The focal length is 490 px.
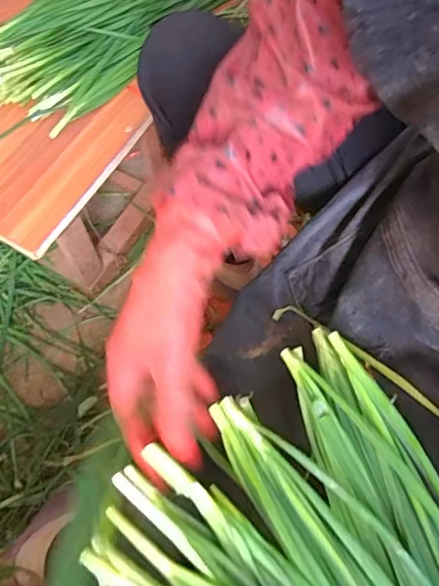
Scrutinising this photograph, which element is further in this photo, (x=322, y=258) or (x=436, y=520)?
(x=322, y=258)

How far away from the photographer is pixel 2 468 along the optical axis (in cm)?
72.4

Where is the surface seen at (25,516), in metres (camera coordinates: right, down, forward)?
(-0.249, 0.275, 0.668)

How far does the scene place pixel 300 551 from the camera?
0.31m

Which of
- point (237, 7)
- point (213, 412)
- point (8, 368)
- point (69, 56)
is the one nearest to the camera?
point (213, 412)

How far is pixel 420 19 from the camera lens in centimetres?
23.6

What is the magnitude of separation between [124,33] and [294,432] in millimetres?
537

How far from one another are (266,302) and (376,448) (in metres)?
0.20

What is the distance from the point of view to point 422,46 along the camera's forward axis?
261 mm

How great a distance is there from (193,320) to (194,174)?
100mm

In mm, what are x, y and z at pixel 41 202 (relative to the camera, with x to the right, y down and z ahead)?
(-214, -110, 565)

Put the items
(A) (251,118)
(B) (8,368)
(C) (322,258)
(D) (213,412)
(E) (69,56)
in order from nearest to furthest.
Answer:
1. (A) (251,118)
2. (D) (213,412)
3. (C) (322,258)
4. (E) (69,56)
5. (B) (8,368)

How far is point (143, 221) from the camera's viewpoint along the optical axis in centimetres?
83.1

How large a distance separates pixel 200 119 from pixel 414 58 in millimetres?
146

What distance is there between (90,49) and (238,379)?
0.46m

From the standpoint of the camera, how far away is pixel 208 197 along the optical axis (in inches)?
12.65

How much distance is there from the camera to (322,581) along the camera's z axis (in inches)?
12.08

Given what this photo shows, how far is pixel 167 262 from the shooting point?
1.080ft

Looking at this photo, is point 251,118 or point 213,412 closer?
point 251,118

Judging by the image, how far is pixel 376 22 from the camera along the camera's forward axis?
0.24 metres

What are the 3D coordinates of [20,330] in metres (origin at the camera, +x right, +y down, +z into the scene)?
(-0.325, 0.056, 0.803)

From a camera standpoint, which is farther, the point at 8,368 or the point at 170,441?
the point at 8,368

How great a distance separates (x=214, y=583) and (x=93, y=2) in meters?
0.65
